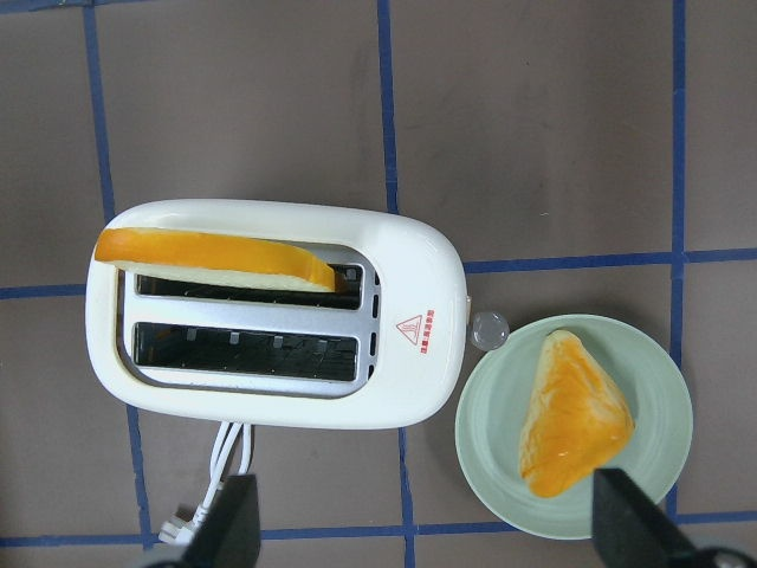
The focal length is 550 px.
the small grey knob width estimate: 0.024 m
estimated depth of the small grey knob: 0.323 m
